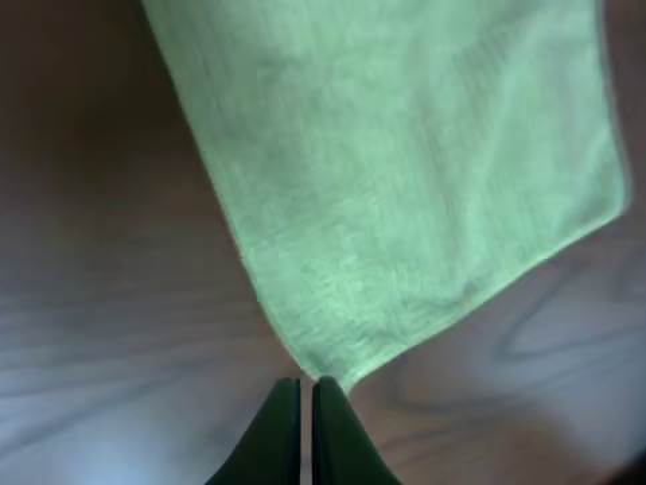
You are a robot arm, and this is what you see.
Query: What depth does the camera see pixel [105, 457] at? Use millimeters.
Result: 176mm from the camera.
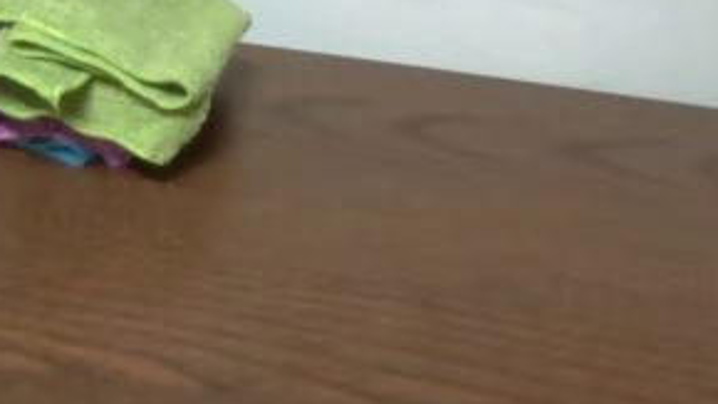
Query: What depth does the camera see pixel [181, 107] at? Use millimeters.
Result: 412mm from the camera.
